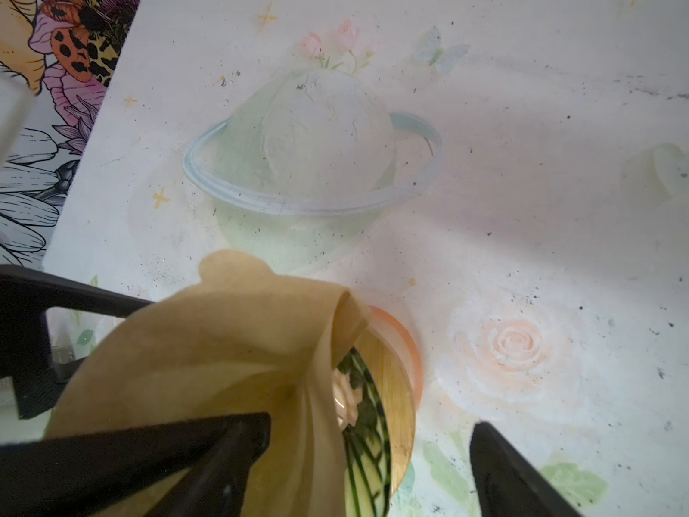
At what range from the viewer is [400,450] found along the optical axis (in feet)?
0.432

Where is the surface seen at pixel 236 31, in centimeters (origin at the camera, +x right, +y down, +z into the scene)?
(-11.9, -23.6, 34.3)

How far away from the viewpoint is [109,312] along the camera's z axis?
150 millimetres

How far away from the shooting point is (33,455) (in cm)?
6.2

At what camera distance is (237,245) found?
0.300m

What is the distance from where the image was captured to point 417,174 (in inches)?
9.85

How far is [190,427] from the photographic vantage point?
8.6 centimetres

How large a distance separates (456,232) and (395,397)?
143 millimetres

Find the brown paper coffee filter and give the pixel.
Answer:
(223, 341)

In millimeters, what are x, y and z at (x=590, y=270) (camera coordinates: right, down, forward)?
(177, 9, 198)

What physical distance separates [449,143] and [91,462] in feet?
0.875

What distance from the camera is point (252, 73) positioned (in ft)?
1.071

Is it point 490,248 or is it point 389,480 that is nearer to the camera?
point 389,480

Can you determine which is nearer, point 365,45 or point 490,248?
point 490,248

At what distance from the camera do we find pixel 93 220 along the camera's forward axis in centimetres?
37.7

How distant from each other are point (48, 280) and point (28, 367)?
3.8cm

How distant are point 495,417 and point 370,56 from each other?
1.022ft

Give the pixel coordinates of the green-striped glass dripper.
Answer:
(367,443)

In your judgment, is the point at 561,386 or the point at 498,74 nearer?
the point at 561,386
